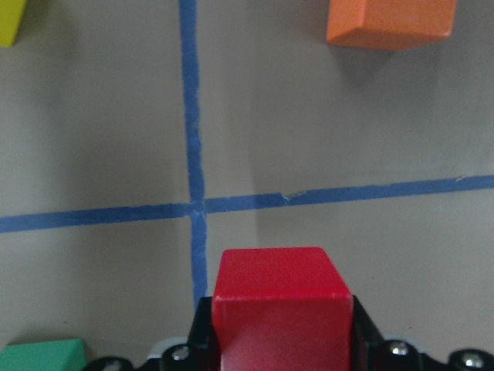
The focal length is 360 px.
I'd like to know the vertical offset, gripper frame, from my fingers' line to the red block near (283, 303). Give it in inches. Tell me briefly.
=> Offset is 0.6 inches up.
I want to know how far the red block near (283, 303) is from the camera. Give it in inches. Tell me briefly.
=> It's about 5.4 inches away.
